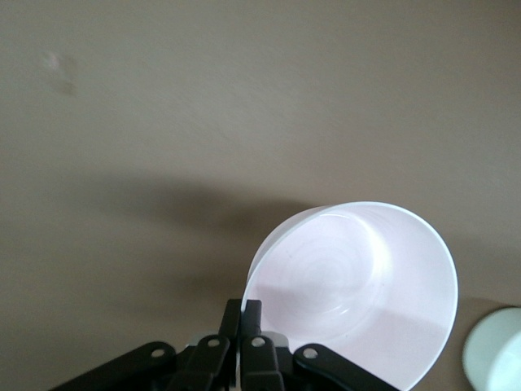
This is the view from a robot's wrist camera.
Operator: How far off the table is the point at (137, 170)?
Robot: Its height is 0.0 centimetres.
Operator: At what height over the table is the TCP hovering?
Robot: The drop is 11.6 centimetres.
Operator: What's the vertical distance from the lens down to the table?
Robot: The camera is at 26.9 centimetres.
